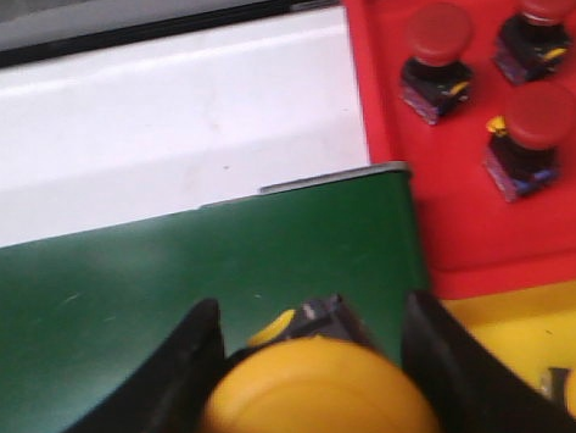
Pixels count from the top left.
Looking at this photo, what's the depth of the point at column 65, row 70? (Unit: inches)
around 17.8 inches
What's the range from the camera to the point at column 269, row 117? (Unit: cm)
around 41.1 centimetres
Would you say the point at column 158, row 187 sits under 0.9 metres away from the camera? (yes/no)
yes
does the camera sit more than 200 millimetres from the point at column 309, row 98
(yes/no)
yes
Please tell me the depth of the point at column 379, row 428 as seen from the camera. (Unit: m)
around 0.082 metres
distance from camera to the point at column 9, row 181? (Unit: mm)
around 426 millimetres
